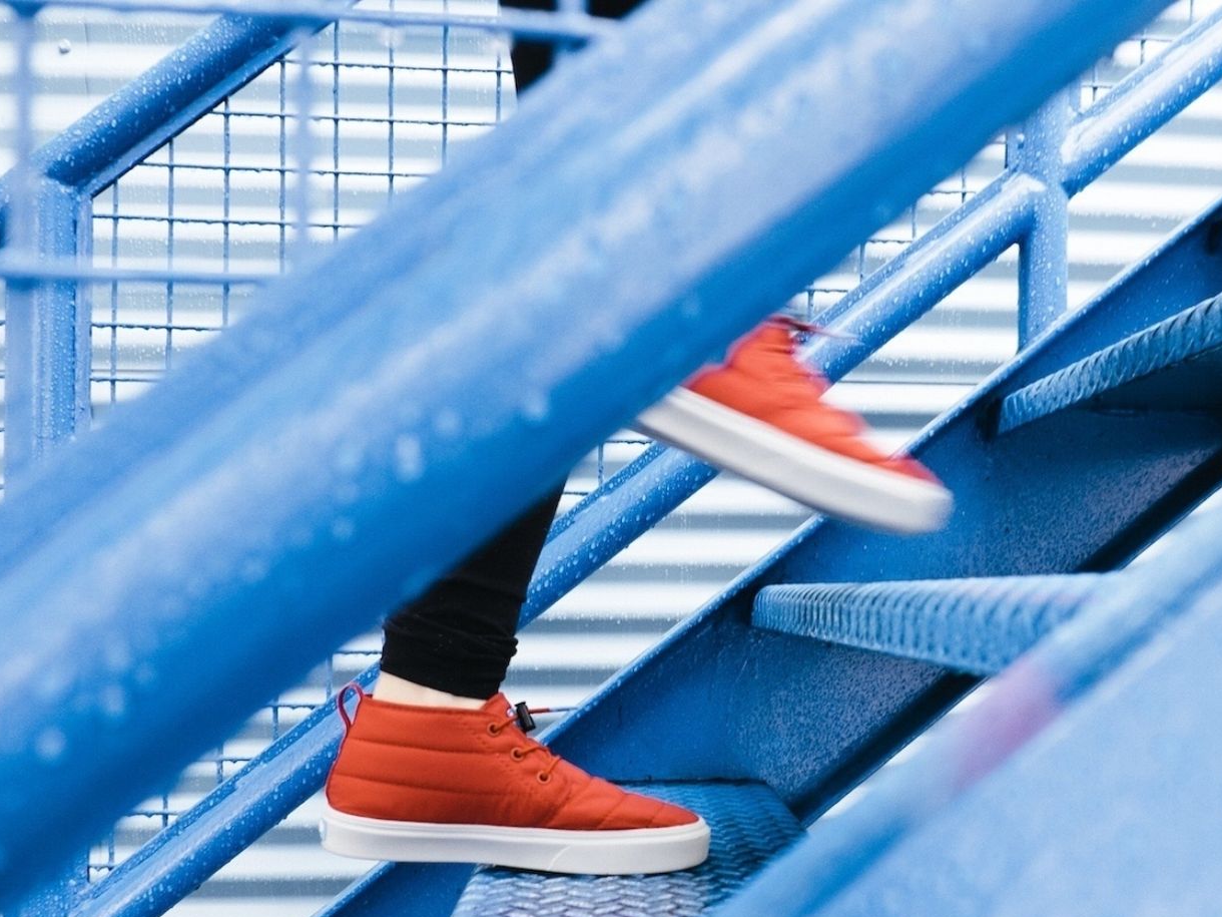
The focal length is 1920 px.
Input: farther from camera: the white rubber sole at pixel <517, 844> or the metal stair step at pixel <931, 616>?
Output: The white rubber sole is deeper.
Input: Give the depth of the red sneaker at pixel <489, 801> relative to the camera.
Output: Around 145 centimeters.
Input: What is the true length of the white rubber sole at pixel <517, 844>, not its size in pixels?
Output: 29 centimeters end to end.
